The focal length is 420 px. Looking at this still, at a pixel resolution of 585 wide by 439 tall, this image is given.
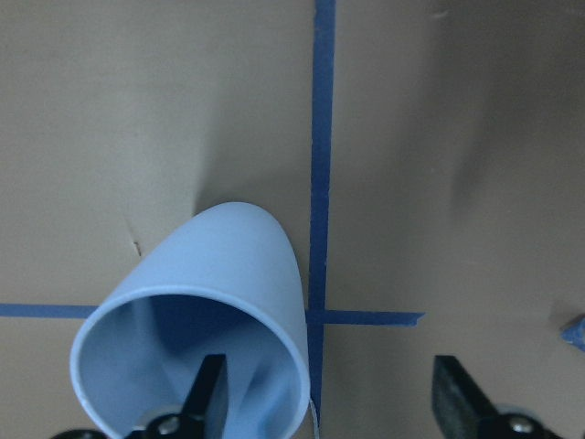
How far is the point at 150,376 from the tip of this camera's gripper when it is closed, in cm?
7.4

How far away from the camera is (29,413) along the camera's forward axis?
0.969ft

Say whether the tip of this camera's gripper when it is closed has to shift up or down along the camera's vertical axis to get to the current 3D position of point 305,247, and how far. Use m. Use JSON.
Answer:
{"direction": "up", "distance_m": 0.043}

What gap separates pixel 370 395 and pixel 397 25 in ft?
0.727

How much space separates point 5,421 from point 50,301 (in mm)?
117

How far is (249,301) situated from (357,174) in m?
0.109

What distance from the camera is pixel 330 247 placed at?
23.6 centimetres

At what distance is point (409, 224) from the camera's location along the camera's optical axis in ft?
0.752

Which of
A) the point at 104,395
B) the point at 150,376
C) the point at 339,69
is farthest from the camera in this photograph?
the point at 339,69

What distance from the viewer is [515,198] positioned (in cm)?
22.1

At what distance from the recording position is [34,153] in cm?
22.0

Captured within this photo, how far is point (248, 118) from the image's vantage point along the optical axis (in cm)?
20.9

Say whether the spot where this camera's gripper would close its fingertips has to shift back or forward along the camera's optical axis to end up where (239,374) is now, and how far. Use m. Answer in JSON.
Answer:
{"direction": "forward", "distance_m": 0.031}

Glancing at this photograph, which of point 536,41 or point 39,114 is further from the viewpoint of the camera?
point 39,114

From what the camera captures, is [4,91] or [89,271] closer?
[4,91]

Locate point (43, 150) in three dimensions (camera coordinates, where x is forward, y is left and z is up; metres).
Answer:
(0.219, 0.130, 0.037)

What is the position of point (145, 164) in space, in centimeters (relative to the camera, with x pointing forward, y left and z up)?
(22.1, 7.8, 3.0)

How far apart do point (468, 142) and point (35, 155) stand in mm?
222

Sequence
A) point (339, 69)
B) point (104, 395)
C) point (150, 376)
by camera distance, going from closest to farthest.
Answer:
point (104, 395), point (150, 376), point (339, 69)

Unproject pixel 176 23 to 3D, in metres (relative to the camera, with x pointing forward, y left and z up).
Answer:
(0.193, 0.054, 0.090)

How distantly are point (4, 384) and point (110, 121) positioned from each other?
206mm

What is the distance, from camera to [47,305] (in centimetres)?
25.9

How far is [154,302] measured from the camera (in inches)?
7.58

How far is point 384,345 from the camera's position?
262 millimetres

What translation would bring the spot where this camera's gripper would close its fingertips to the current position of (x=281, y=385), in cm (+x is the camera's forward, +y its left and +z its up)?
(1.0, 1.8, -0.9)

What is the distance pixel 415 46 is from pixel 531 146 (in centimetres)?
7.7
